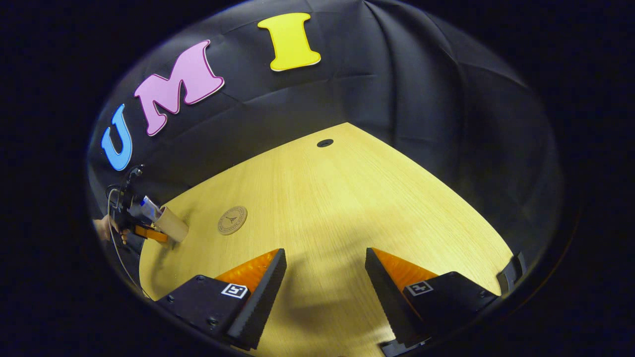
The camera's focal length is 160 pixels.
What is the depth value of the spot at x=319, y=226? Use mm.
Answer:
247 mm
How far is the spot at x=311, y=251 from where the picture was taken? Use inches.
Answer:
8.4 in
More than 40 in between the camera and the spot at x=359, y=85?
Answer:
No
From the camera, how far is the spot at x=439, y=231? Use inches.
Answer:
6.6 in
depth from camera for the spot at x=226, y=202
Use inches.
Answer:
15.1 in
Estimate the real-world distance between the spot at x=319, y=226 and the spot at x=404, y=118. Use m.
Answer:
0.534 m
